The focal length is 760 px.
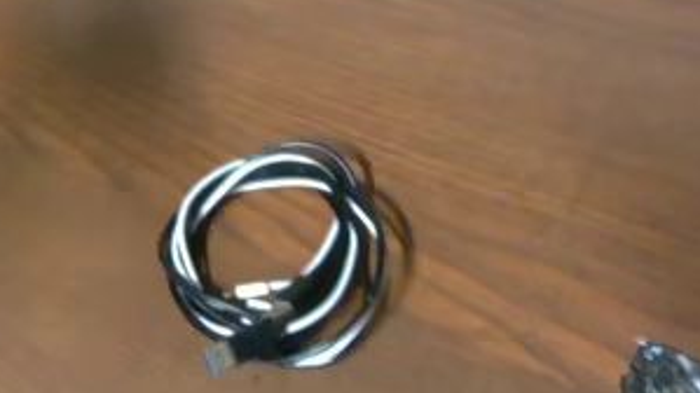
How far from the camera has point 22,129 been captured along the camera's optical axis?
513 millimetres

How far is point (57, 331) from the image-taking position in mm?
430

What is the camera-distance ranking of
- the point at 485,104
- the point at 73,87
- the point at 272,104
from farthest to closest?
the point at 73,87 > the point at 272,104 > the point at 485,104

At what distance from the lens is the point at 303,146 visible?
44.5cm

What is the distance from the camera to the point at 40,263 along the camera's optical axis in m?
0.455

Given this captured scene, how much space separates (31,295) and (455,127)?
10.73 inches

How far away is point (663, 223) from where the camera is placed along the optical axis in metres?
0.399

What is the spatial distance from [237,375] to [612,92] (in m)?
0.253

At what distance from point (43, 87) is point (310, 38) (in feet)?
0.660

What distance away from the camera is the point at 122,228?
456mm

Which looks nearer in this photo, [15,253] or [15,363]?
[15,363]

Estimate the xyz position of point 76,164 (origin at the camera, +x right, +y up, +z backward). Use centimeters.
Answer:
(-18.3, 2.1, -48.7)

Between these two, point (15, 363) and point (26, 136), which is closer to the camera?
point (15, 363)

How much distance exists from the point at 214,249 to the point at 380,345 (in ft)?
0.365

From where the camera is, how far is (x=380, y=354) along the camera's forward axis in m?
0.391

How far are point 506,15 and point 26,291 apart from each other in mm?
339

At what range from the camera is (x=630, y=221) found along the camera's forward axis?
0.403m

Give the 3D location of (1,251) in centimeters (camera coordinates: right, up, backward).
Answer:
(-22.5, -3.6, -46.5)

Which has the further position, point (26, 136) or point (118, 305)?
point (26, 136)

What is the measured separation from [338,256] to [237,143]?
11.2 centimetres

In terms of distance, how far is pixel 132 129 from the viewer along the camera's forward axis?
0.493 meters

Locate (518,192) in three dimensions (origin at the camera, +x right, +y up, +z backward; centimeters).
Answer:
(8.6, 0.2, -42.2)

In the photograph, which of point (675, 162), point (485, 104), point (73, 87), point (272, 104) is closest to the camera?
point (675, 162)
